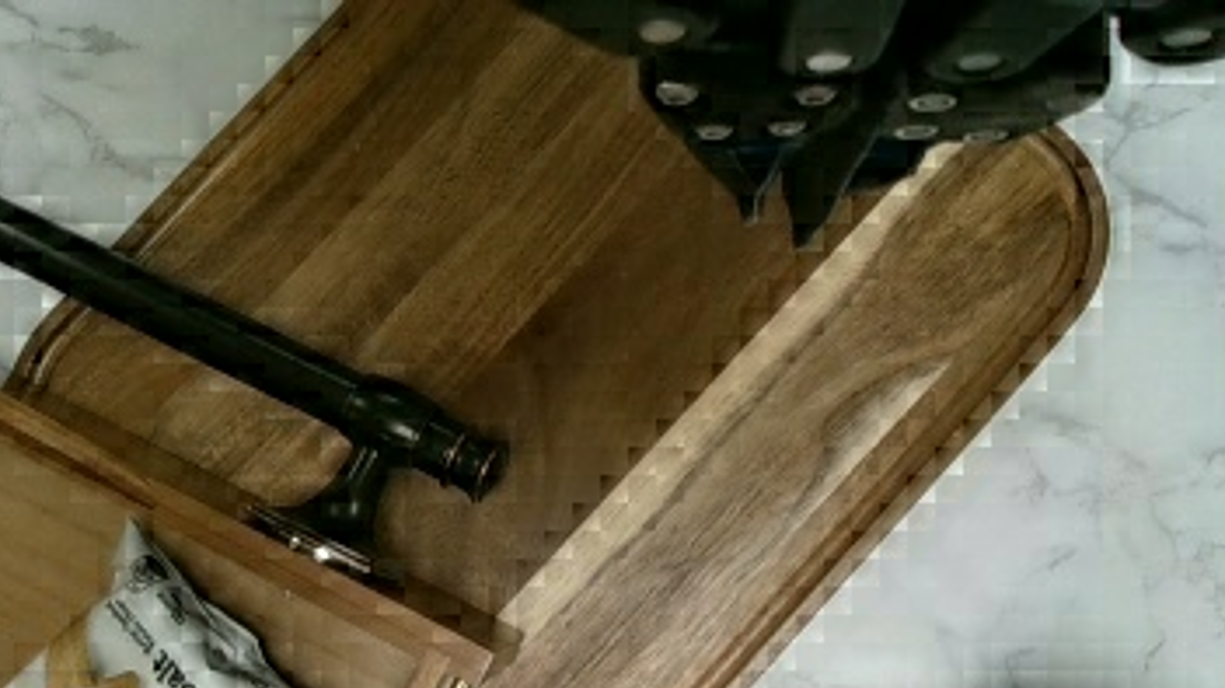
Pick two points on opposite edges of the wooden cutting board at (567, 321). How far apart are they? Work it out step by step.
Actual size ~ 31.1 cm
Opposite edges: (286, 66), (844, 573)
Size in the image = sqrt((844 - 286)**2 + (573 - 66)**2) = 754 px
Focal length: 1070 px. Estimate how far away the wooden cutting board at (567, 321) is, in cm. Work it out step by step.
Depth = focal length * actual size / size in the image = 1070 * 31.1 / 754 = 44.1 cm
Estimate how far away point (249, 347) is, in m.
0.376
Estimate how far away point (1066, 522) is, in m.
0.424
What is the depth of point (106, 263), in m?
0.383
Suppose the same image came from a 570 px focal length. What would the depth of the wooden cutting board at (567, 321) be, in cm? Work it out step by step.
Depth = focal length * actual size / size in the image = 570 * 31.1 / 754 = 23.5 cm
